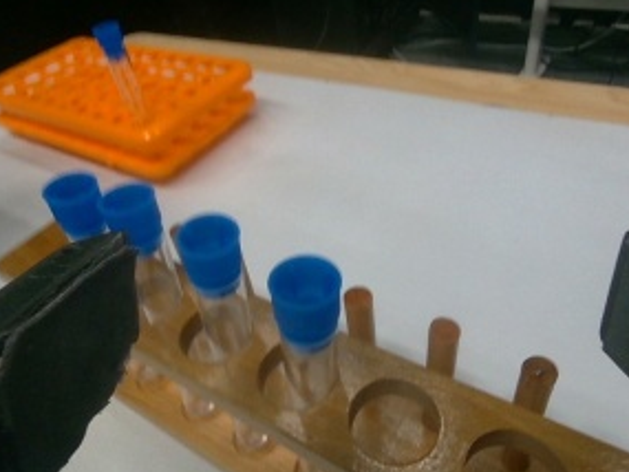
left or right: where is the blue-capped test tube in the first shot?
left
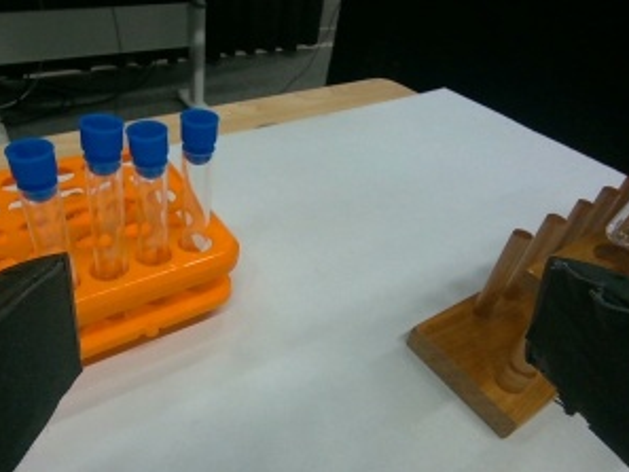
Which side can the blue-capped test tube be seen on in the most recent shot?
left
